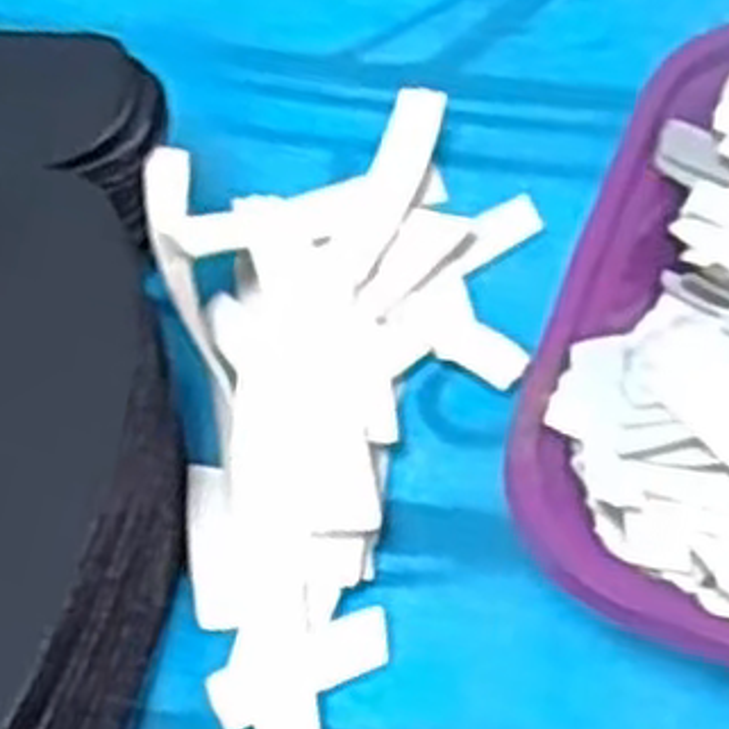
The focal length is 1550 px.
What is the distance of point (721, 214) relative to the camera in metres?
0.399

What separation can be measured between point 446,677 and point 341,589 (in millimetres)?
32

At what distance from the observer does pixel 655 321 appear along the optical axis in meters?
0.383

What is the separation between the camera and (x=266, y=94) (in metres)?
0.473

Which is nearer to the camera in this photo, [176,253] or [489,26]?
[176,253]

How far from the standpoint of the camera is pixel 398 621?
36.8 cm

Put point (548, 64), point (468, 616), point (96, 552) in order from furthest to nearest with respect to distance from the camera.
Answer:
point (548, 64) > point (468, 616) > point (96, 552)

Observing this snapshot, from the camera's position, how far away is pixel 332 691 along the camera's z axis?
1.164 ft

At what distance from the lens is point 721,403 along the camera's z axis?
0.346 m

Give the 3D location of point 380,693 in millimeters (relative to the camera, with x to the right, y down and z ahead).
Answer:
(3, 75, 357)

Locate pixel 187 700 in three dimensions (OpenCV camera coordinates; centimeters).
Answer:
(-4.1, 7.8, 35.7)

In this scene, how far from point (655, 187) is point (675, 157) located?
1.1 centimetres

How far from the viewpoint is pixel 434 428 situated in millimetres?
400

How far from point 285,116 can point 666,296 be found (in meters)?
0.138

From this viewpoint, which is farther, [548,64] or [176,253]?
[548,64]

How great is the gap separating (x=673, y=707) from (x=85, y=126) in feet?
0.640

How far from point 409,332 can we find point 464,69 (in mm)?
109

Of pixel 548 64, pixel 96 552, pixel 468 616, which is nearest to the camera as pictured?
pixel 96 552

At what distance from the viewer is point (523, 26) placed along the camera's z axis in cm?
48.9

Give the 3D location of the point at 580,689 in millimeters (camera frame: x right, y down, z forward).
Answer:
(49, 73, 356)

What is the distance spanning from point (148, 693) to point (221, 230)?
0.395ft

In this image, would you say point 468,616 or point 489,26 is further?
point 489,26

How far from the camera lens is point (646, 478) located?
34.2 centimetres
